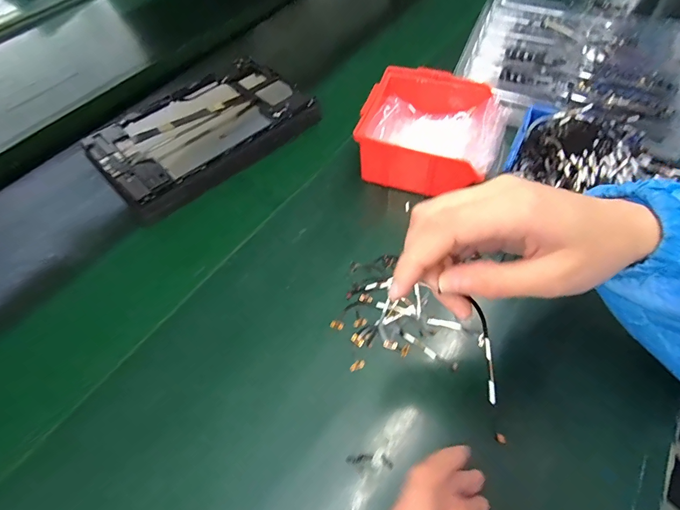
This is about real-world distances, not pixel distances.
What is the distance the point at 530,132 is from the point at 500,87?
95 mm

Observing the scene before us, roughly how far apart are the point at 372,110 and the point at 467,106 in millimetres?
121

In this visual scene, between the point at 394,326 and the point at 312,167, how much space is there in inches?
8.04

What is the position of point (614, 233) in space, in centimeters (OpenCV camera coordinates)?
(13.9, -1.1, 18.0)

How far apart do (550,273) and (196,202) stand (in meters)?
0.361

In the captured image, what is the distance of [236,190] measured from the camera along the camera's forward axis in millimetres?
426

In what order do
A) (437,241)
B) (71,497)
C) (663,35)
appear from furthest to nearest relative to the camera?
(71,497), (663,35), (437,241)

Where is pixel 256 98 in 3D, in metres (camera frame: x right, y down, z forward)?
(-0.103, -0.198, 0.495)

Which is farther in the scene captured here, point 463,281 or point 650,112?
point 650,112

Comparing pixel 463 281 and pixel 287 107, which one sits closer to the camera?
pixel 463 281

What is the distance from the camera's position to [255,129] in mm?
463

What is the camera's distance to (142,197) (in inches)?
16.29

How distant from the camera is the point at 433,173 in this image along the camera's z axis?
372 mm

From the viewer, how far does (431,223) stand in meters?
0.174

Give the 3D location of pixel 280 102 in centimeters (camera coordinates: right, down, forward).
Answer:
(-7.2, -19.0, 48.5)

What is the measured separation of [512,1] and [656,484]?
1.977 ft

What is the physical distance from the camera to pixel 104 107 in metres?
1.100

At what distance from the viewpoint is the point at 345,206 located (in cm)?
43.7

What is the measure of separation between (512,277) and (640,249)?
0.074 m

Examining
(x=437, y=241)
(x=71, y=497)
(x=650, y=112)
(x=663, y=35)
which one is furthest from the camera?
(x=71, y=497)

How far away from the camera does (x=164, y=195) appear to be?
422 mm

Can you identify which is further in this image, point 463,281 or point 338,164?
point 338,164

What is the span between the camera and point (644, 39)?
47.1cm
